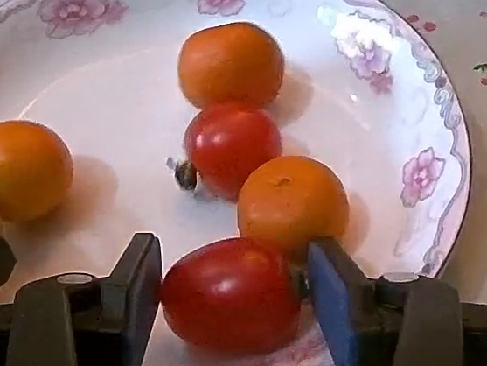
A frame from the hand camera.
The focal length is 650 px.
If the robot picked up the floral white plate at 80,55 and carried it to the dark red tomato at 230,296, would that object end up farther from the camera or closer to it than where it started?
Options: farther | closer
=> closer
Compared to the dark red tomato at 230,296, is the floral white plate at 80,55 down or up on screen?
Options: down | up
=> up
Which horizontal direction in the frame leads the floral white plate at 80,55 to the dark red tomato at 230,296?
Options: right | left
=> right
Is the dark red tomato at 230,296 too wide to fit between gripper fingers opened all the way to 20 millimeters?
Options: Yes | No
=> Yes
